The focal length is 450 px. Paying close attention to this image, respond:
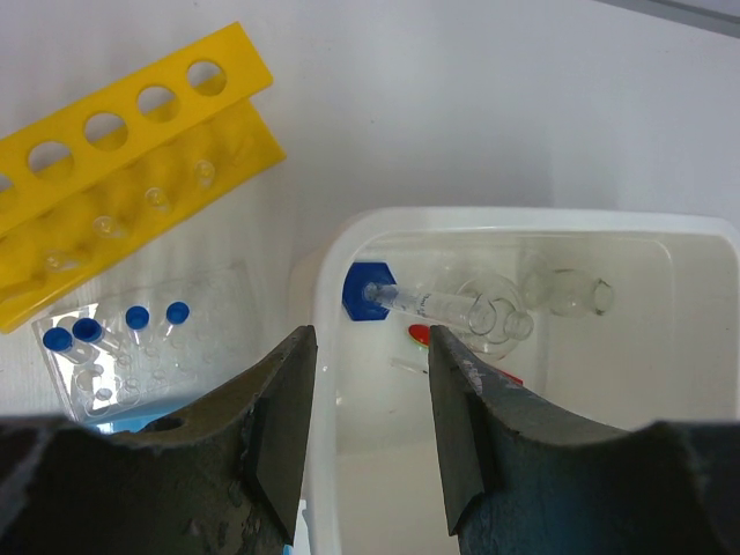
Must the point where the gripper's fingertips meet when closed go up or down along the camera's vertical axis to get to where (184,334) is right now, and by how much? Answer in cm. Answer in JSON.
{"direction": "down", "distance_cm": 2.6}

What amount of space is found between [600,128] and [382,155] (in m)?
0.270

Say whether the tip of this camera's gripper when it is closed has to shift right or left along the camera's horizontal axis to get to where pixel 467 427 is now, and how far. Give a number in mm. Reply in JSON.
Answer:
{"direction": "right", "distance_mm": 19}

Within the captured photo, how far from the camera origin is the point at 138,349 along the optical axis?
0.336 meters

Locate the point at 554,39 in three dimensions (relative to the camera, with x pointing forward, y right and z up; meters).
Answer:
(0.471, 0.187, 0.249)

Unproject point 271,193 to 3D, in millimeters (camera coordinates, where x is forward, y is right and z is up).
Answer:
(369, -87, 68)

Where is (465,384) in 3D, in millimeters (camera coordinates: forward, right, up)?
(94, 18, -22)

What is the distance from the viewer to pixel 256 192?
0.365 m

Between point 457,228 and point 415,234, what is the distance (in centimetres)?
2.3

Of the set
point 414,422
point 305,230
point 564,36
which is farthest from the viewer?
point 564,36

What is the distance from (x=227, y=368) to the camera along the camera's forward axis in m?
0.364

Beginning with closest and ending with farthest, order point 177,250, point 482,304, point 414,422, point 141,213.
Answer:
point 482,304, point 141,213, point 177,250, point 414,422

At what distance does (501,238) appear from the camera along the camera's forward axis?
1.466 ft

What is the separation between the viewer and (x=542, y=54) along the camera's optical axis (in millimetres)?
465

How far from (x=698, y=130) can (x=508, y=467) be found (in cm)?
66.8

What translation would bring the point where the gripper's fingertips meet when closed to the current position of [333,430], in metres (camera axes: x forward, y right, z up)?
(0.066, -0.018, -0.054)

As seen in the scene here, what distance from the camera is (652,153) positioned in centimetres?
53.4

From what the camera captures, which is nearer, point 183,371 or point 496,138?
point 183,371

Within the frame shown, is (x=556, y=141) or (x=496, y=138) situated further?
(x=556, y=141)

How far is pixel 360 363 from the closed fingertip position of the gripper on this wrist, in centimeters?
26.2

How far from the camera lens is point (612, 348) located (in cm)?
42.2

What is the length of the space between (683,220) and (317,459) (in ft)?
0.910

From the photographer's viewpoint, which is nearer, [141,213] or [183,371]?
[141,213]

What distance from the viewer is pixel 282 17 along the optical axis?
36.3 cm

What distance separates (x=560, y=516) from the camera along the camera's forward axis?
0.170 feet

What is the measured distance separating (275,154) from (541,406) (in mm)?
325

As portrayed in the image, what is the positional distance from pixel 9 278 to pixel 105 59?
0.165 meters
